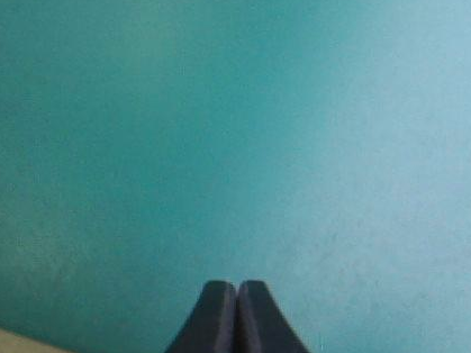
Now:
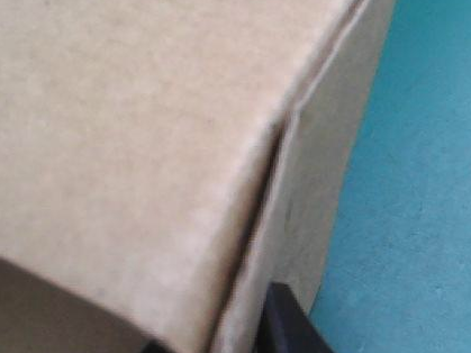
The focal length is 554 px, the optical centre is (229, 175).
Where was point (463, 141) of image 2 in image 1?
[245, 245]
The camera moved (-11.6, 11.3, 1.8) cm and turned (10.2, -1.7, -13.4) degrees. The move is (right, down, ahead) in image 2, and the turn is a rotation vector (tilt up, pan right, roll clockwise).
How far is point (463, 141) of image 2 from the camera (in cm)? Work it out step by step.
Match in image 1: (245, 245)
Lens distortion: small
Corrected for the turn = (245, 245) rotated by (-10.2, 1.7, 13.4) degrees = (233, 352)
Parallax in x = 233 - 463 = -230 px
Pixels from centre = 233 - 229 = 4 px
Depth = (focal length * move right - pixels from centre * move ahead) / parallax = (554 * (-11.6) - 4 * 1.8) / (-230) = (-6426.4 - 7.2) / (-230) = -6433.6 / (-230) = 28.0 cm
